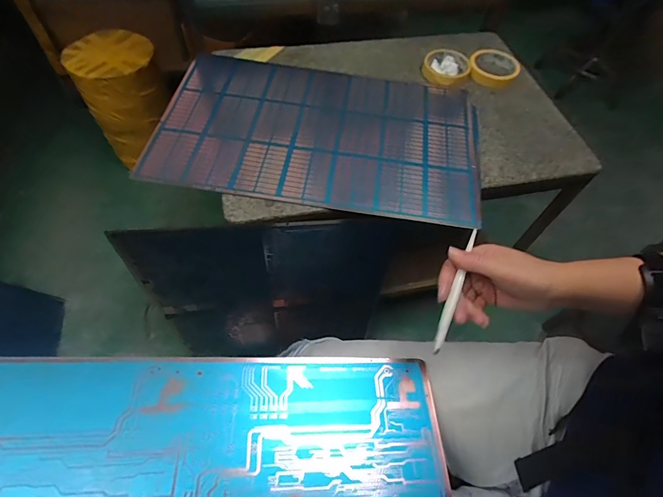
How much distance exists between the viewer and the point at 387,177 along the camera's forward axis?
573 millimetres

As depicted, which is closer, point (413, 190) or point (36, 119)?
point (413, 190)

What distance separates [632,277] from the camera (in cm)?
36.3

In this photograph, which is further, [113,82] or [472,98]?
[113,82]

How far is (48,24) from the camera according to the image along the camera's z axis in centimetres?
105.8

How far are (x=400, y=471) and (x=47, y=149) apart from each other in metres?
1.412

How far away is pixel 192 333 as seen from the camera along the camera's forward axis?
0.766 m

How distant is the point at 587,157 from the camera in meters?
0.645

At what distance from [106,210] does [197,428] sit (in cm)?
86.2

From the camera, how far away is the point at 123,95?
0.934m

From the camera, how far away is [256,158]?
0.577m

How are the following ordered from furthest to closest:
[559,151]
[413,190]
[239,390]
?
[559,151] → [413,190] → [239,390]

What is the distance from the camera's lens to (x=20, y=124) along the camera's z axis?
118.9 centimetres

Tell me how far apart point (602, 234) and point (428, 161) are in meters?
1.062

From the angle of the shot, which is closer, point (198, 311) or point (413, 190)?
point (413, 190)

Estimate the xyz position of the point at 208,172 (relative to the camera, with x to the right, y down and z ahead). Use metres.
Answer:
(-0.182, -0.112, 0.555)

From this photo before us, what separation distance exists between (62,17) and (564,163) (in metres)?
1.318

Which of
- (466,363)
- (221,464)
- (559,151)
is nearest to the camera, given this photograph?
(221,464)

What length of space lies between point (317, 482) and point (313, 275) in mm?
351

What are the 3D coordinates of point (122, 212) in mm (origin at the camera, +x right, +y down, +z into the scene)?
(-567, -99, 1021)

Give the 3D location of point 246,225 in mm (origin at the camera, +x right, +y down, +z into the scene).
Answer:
(-117, -33, 523)

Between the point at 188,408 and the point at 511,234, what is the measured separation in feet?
3.234

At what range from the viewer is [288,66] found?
2.263ft
